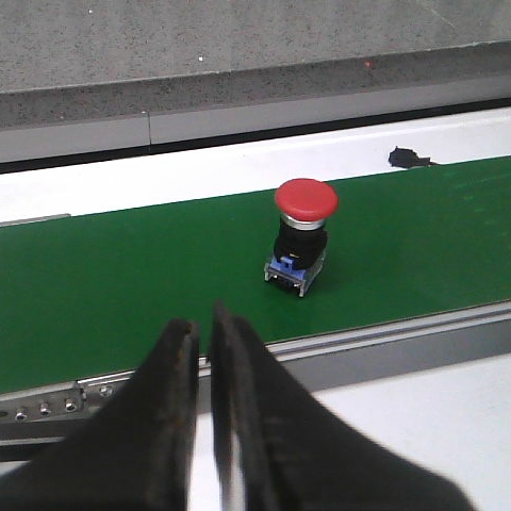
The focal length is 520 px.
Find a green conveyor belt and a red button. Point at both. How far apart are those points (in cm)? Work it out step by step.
Green conveyor belt: pixel (70, 298), depth ≈ 36.1 cm
Red button: pixel (305, 199), depth ≈ 31.3 cm
Offset across the image ≈ 16.6 cm
Depth offset = 36.1 - 31.3 = 4.8 cm
Straight-line distance = √(offset across the image² + depth offset²) = √(16.6² + 4.8²) = 17.3 cm
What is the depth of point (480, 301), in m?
0.355
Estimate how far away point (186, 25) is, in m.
0.624
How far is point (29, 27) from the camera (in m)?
0.616
